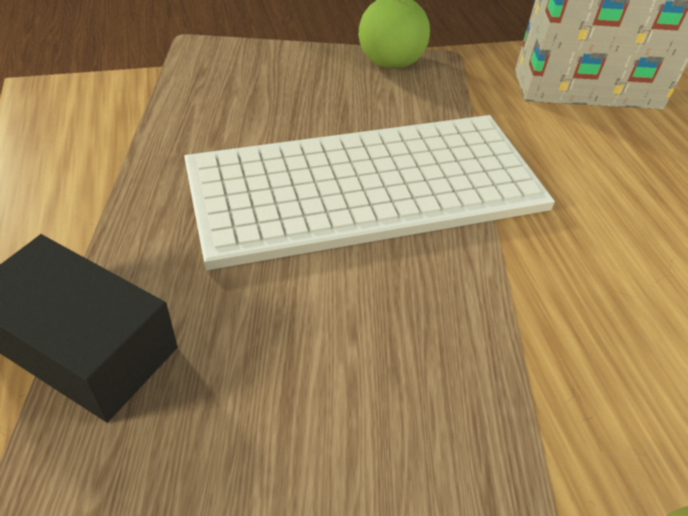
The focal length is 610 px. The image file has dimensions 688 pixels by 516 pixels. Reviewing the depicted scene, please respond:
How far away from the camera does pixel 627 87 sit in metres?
0.642

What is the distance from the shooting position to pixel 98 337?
0.365m

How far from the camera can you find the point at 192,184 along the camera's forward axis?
1.697 ft

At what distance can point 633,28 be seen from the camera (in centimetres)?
59.4

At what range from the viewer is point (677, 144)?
0.620m

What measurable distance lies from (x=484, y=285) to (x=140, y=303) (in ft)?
0.839

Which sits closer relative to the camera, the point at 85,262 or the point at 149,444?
the point at 149,444

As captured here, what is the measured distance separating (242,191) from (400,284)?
154mm

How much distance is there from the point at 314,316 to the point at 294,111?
0.848 ft

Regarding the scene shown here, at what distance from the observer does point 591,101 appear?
656 mm

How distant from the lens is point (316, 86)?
65.3cm

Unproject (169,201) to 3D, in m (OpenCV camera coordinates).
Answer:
(-0.148, -0.048, 0.522)

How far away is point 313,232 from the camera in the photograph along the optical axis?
19.18 inches

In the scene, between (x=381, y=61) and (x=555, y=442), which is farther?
(x=381, y=61)

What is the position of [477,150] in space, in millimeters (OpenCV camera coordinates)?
(123, -99, 565)

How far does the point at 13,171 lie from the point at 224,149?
7.21 inches

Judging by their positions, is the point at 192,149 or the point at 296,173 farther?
the point at 192,149
